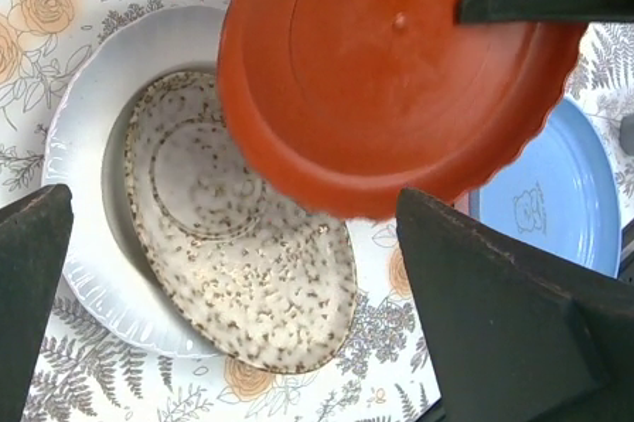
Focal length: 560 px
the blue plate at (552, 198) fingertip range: 419 millimeters
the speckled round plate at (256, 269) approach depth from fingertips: 53 millimeters
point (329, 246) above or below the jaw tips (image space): below
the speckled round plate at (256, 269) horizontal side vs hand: right
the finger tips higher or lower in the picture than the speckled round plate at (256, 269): higher
